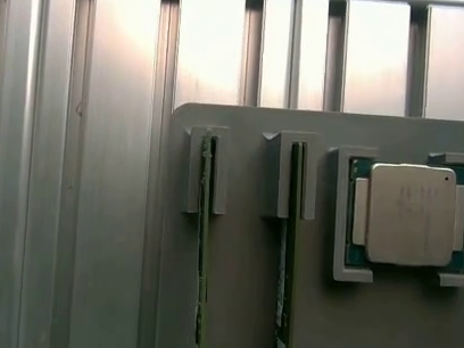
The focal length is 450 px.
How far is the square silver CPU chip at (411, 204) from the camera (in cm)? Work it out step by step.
Real span ~ 4.3 cm
Edge pixels: (408, 265), (413, 165)
Span in pixels = sqrt((413 - 408)**2 + (265 - 165)**2) = 100 px
Distance = focal length * real span / span in pixels = 450 * 4.3 / 100 = 19.4 cm
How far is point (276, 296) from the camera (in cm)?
20.1
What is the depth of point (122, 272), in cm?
20.6
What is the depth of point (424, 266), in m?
0.194
